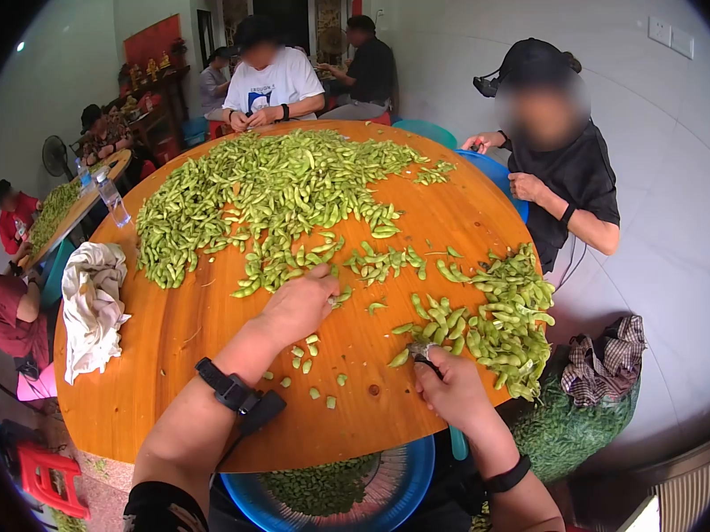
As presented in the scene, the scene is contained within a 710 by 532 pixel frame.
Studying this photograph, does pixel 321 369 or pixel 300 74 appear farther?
pixel 300 74

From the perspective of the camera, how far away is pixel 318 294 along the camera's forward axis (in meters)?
0.35

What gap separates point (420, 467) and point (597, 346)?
699mm

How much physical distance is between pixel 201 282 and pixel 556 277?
1.14m

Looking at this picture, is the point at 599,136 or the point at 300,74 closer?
the point at 599,136

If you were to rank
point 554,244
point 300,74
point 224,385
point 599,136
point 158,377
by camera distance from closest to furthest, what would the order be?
point 224,385 → point 158,377 → point 599,136 → point 554,244 → point 300,74

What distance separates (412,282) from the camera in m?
0.44

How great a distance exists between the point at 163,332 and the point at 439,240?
0.54 metres

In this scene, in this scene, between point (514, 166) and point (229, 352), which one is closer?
point (229, 352)

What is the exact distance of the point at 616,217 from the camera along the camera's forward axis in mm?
445

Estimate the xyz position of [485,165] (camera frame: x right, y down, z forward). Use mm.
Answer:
(437, -341, 798)

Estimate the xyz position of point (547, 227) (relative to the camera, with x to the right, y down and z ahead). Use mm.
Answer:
(632, -128, 730)

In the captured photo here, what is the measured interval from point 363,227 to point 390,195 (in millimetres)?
131

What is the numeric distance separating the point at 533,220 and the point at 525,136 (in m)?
0.28

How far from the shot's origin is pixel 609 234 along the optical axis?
1.545 feet

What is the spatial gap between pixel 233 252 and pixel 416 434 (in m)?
0.45

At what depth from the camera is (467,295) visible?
423 mm

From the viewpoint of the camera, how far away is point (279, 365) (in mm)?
354

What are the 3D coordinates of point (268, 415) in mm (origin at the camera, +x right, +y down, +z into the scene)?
(-111, 187, 294)

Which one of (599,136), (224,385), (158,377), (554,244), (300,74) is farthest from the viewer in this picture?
(300,74)

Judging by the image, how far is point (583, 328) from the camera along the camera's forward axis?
0.78 m

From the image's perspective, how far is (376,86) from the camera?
1.75 m

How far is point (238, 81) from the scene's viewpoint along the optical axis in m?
0.97
